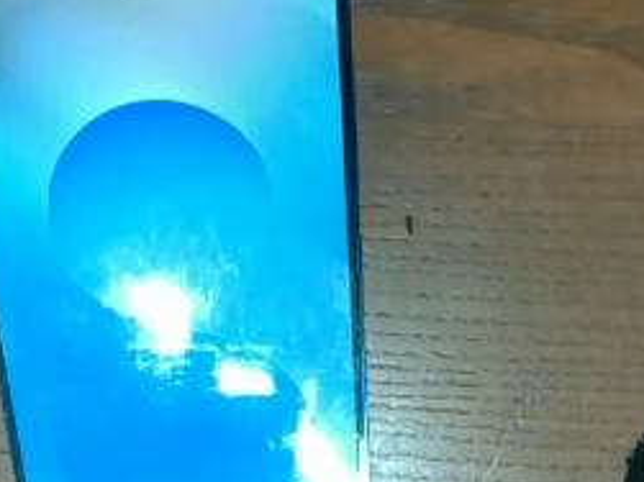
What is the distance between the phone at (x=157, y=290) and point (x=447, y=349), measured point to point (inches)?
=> approx. 2.5 in
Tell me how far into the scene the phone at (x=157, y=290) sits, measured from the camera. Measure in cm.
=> approx. 16.6 cm
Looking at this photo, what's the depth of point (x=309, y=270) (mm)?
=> approx. 167 mm
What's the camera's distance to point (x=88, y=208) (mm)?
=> approx. 159 mm
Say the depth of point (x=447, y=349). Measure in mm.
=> approx. 187 mm
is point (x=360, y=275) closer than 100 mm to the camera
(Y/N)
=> N
